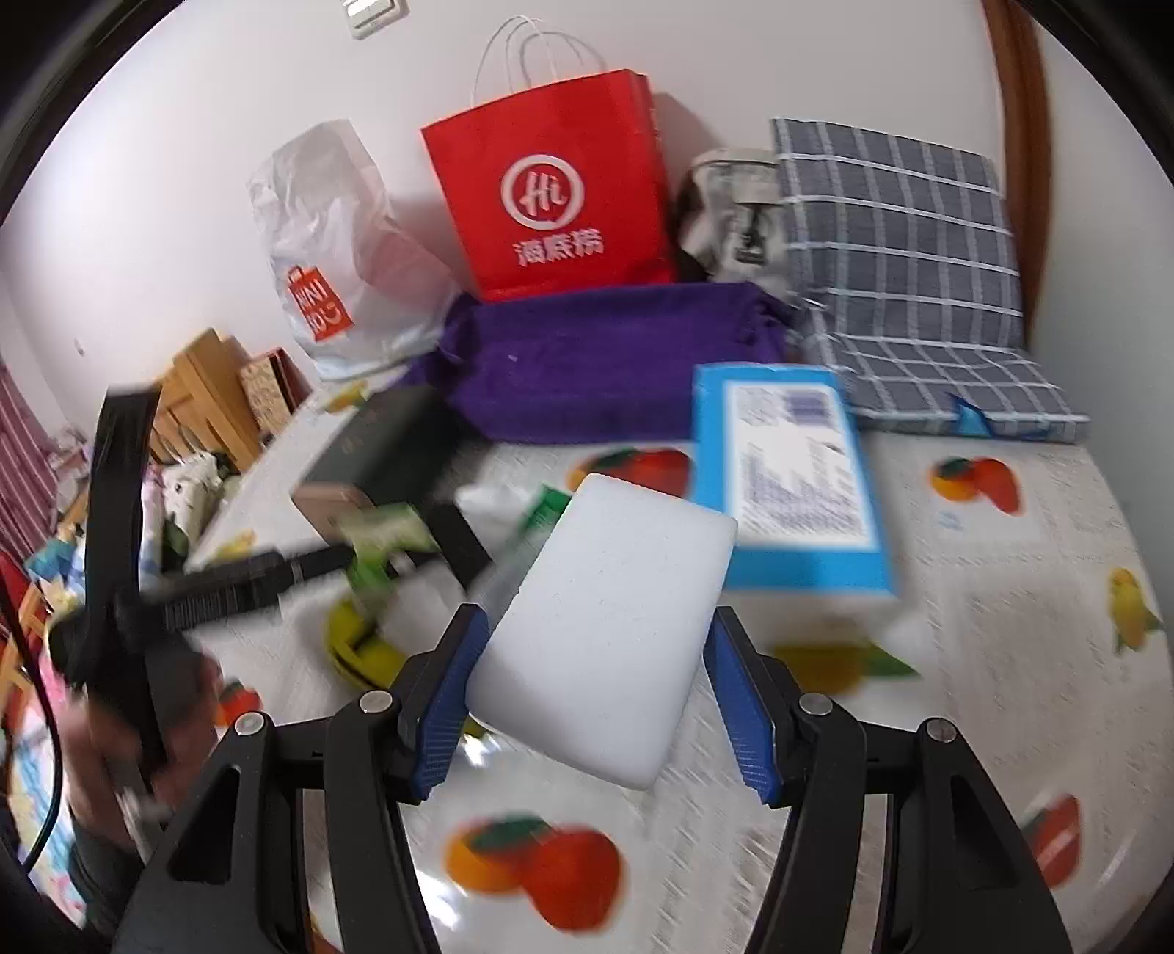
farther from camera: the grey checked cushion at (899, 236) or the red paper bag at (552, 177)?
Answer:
The red paper bag.
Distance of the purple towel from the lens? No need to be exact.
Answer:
40 centimetres.
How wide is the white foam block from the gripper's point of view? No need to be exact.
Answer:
5 centimetres.
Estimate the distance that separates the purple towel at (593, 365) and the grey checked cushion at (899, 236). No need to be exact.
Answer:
32 centimetres.
